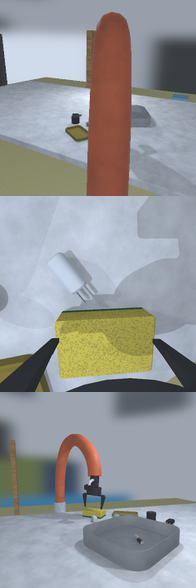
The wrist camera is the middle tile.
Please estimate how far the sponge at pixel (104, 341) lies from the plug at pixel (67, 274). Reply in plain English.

Roughly 86 mm in a straight line.

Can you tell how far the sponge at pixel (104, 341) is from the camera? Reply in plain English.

Its depth is about 135 mm.

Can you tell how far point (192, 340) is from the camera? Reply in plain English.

Maybe 186 mm.

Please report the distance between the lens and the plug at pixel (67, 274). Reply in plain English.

Maybe 128 mm.

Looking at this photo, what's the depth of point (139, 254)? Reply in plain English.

Somewhere near 154 mm.

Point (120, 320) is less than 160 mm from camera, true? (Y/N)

Y

